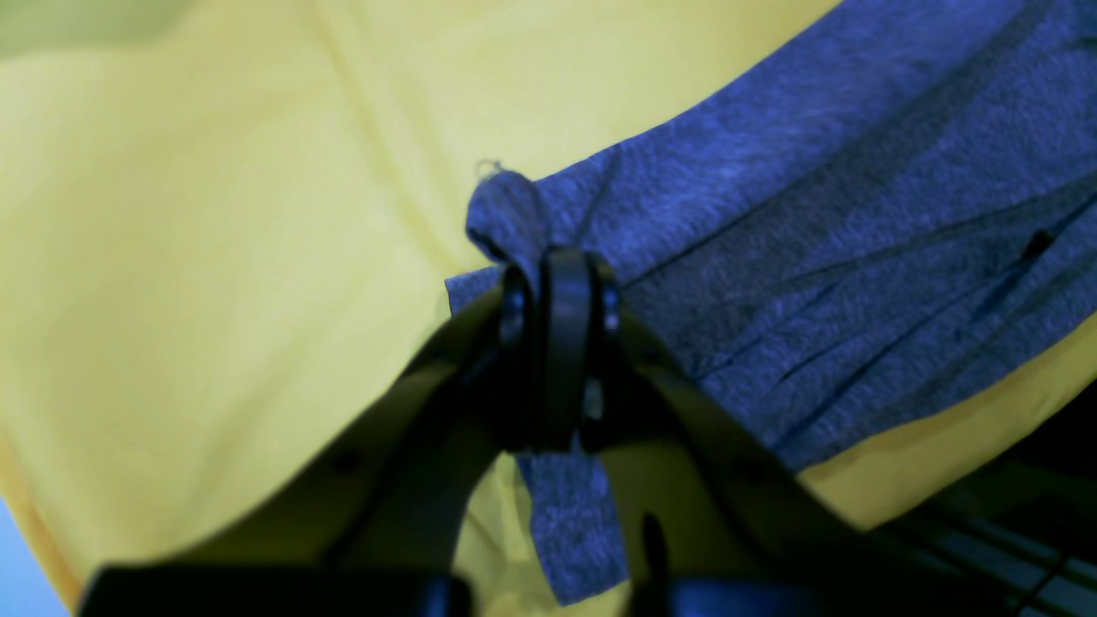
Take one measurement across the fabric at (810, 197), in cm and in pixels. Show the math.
Actual size ≈ 18.7 cm
Edge pixels: (749, 72), (919, 417)
Apparent size = √((919 - 749)² + (417 - 72)²) = 385 px
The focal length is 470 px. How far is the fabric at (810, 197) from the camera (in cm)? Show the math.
Depth = focal length × actual size / apparent size = 470 × 18.7 / 385 = 22.8 cm
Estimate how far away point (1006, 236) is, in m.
0.235
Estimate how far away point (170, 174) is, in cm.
19.3
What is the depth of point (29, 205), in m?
0.187
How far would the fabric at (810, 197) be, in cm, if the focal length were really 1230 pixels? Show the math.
Depth = focal length × actual size / apparent size = 1230 × 18.7 / 385 = 59.7 cm
